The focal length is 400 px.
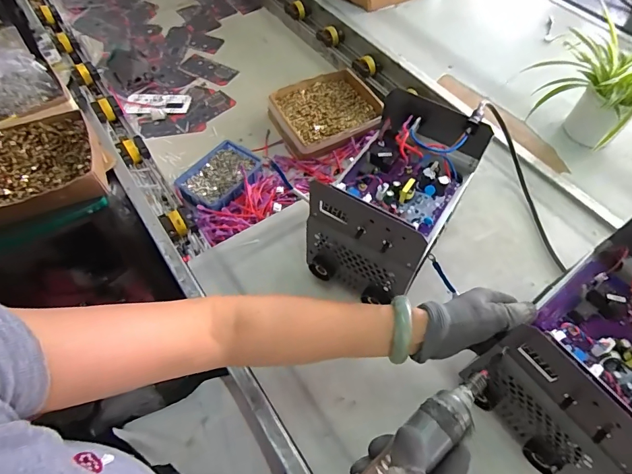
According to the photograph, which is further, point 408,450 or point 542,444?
point 542,444

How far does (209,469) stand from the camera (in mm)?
517

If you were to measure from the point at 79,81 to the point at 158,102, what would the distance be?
17.1cm

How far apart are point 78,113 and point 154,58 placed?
40.2 centimetres

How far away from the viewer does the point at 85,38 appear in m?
1.092

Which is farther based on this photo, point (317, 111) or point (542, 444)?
point (317, 111)

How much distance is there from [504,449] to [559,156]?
531 mm

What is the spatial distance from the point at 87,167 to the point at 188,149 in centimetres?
24.2

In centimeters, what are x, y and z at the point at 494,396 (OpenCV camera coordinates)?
(21.0, 18.8, 46.7)

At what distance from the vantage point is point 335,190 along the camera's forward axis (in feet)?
1.476

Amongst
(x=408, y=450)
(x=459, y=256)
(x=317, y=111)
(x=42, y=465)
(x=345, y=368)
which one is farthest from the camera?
(x=317, y=111)

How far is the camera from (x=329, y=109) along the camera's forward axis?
893 millimetres

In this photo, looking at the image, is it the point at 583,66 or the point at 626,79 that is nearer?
the point at 626,79

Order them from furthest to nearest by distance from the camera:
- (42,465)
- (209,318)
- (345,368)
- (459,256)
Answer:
(459,256) → (345,368) → (209,318) → (42,465)

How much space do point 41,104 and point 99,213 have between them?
234mm

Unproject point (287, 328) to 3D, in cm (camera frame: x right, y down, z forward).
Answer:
(-2.8, 9.0, 38.7)

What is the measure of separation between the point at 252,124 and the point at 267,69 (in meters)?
0.221

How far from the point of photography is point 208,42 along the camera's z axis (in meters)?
1.083

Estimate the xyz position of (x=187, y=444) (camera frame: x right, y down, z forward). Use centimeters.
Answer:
(-17.6, 28.5, 54.4)

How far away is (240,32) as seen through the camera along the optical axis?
43.47 inches

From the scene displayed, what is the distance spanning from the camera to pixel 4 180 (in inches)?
25.03

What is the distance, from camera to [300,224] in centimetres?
66.5

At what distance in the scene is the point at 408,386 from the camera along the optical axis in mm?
501
